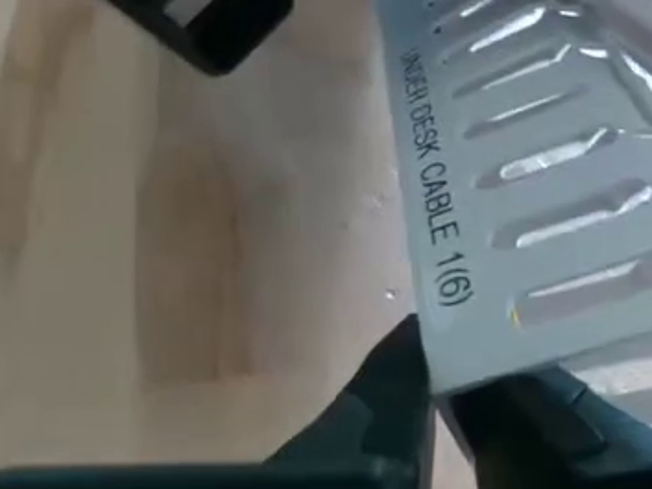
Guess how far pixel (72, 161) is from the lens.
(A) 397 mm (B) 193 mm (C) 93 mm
B
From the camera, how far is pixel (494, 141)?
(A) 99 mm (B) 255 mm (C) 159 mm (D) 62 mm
A
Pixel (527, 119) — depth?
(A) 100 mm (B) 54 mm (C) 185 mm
A
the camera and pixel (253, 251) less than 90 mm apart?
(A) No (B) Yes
A
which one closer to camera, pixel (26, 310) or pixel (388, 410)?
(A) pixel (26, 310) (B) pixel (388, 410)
B
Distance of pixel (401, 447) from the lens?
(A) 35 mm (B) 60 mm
B
